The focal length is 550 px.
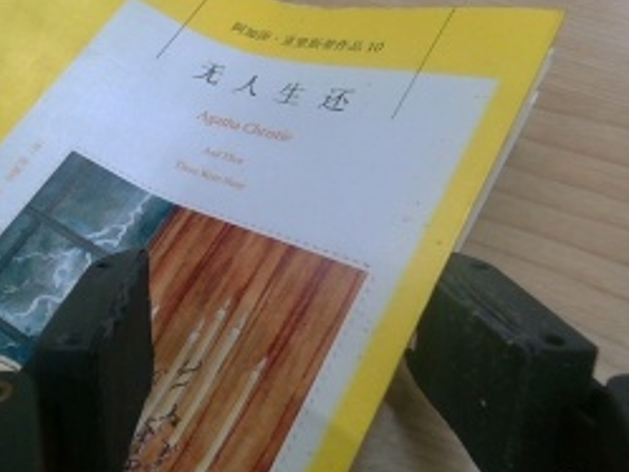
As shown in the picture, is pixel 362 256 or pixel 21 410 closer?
pixel 21 410

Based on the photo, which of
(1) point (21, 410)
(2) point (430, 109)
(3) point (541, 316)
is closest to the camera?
(1) point (21, 410)

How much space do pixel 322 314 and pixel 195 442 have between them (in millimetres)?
33

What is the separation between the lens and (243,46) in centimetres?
15.7

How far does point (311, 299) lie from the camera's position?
0.112 metres

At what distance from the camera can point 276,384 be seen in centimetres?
10.5

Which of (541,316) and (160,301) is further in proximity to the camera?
(160,301)

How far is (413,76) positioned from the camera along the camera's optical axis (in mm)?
137

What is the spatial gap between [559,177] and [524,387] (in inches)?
3.44

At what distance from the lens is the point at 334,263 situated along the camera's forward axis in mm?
112

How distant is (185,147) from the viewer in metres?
0.139

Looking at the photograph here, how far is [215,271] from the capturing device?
120 millimetres

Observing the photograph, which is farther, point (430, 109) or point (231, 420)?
point (430, 109)

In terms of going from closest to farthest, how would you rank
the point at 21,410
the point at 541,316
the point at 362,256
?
the point at 21,410
the point at 541,316
the point at 362,256

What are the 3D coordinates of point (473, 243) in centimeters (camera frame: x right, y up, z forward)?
(3.7, -0.2, 13.6)

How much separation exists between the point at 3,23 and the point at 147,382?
115 millimetres

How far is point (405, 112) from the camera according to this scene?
0.432ft

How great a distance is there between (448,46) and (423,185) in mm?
42

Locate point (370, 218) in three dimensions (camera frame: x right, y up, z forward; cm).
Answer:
(1.1, 0.4, 11.8)

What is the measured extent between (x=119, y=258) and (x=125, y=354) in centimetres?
1.9

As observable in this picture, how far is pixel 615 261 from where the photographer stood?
13.2cm

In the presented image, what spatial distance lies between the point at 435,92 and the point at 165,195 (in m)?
0.068

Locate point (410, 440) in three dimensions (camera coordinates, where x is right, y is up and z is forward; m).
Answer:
(0.019, -0.042, 0.113)
